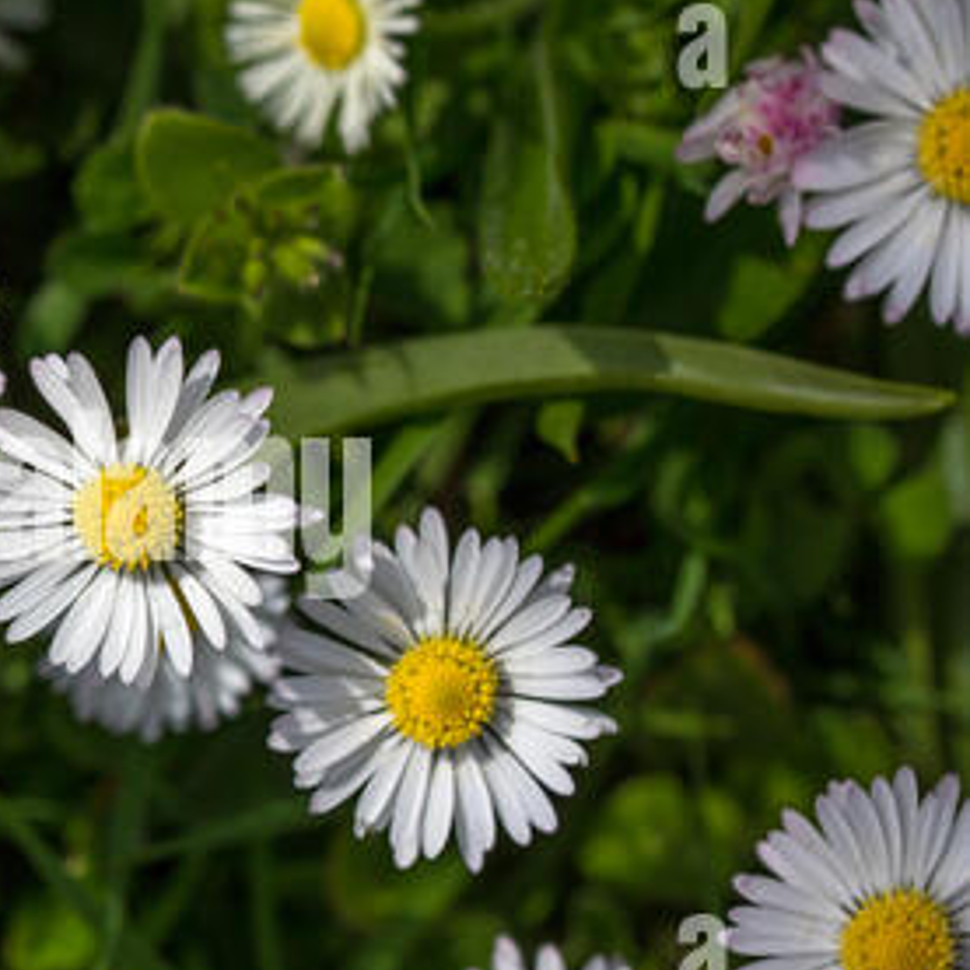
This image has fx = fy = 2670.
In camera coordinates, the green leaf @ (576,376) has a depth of 6.9 inches.
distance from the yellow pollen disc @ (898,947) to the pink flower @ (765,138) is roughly 2.1 inches
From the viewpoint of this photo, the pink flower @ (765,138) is 6.8 inches away.
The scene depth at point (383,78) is 7.3 inches.
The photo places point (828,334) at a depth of 8.0 inches.
